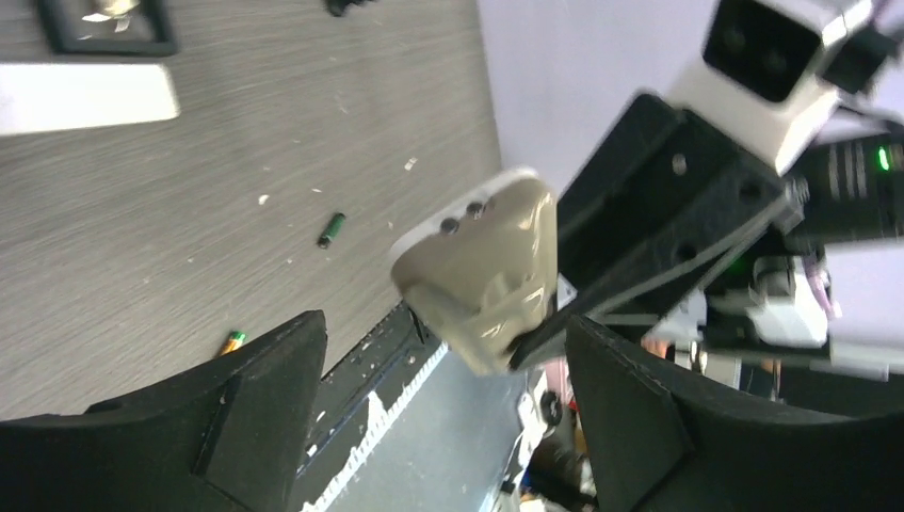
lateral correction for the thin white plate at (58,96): left
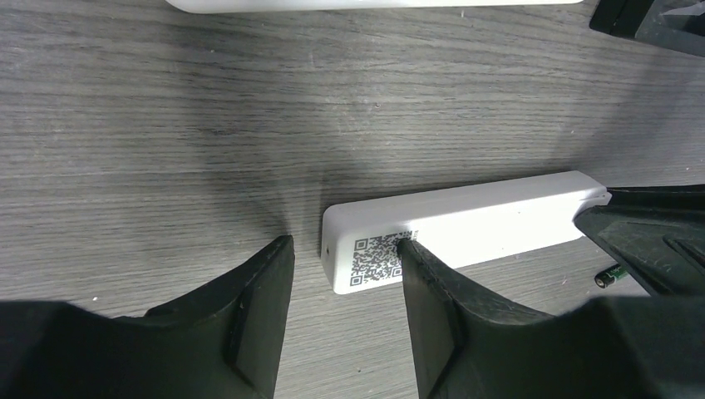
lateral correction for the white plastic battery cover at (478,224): right
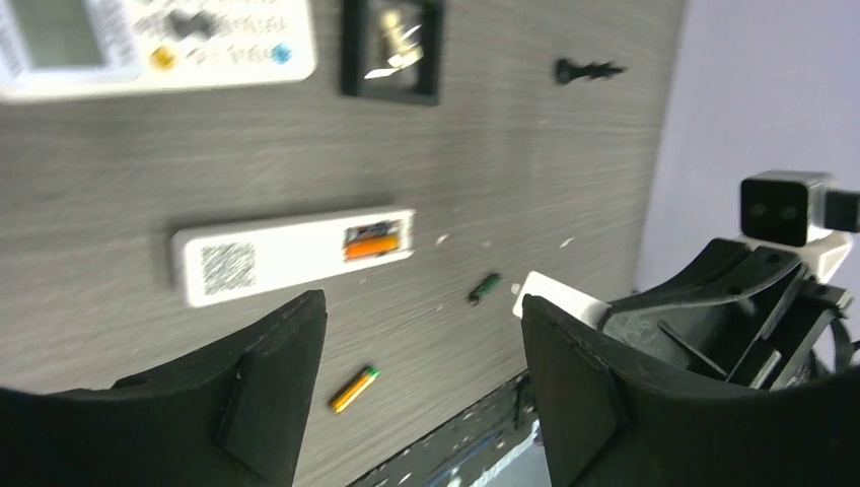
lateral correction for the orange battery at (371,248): left
